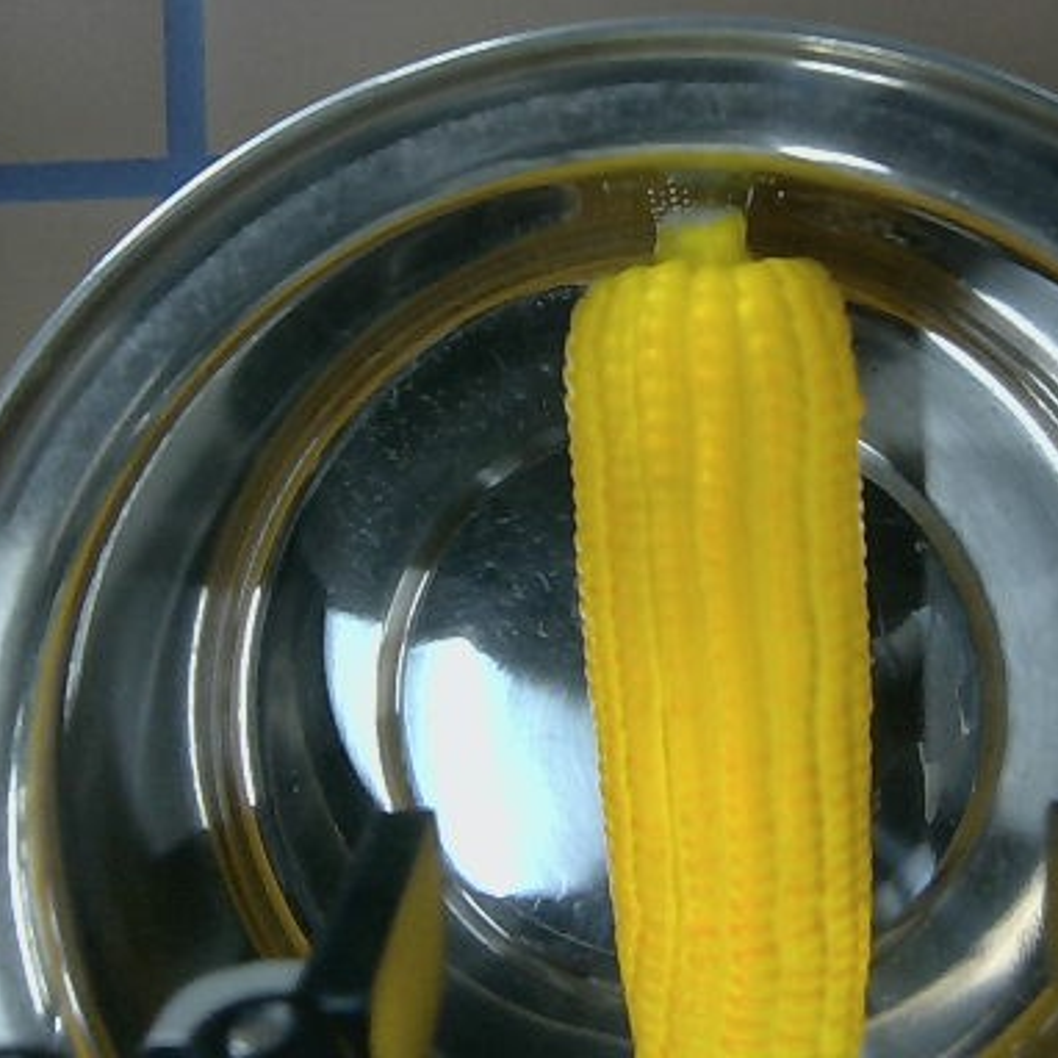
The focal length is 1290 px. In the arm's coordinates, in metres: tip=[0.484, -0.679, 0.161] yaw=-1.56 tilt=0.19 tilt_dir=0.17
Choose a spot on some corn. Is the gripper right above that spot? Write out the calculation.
Corn: at (707, 372)
Going straight down, the gripper lands at: (726, 757)
Offset right in the picture: about -0.001 m
Offset up in the picture: about 0.066 m
Picture right, in the arm's axes = (cos(yaw), sin(yaw)) = (cos(-1.56), sin(-1.56)) = (0.011, -1.000)
Picture up, in the arm's axes = (-sin(yaw), cos(yaw)) = (1.000, 0.011)
Move = offset right * picture right + offset up * picture up = -0.001 * (0.011, -1.000) + 0.066 * (1.000, 0.011) = (0.066, 0.002) m
Target = tip + move = (0.484, -0.679) + (0.066, 0.002) = (0.550, -0.677) m
Length of the move = sqrt(0.066^2 + 0.002^2) = 0.066 m
Lined up (within 0.02 m)? 0.066 >= 0.02, so no
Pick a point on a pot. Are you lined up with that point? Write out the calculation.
Pot: at (239, 602)
Going straight down, the gripper lands at: (726, 757)
Offset right in the picture: about -0.098 m
Offset up in the picture: about 0.025 m
Picture right, in the arm's axes = (cos(yaw), sin(yaw)) = (cos(-1.56), sin(-1.56)) = (0.011, -1.000)
Picture up, in the arm's axes = (-sin(yaw), cos(yaw)) = (1.000, 0.011)
Move = offset right * picture right + offset up * picture up = -0.098 * (0.011, -1.000) + 0.025 * (1.000, 0.011) = (0.024, 0.098) m
Target = tip + move = (0.484, -0.679) + (0.024, 0.098) = (0.508, -0.581) m
Length of the move = sqrt(0.024^2 + 0.098^2) = 0.101 m
Lined up (within 0.02 m)? 0.101 >= 0.02, so no
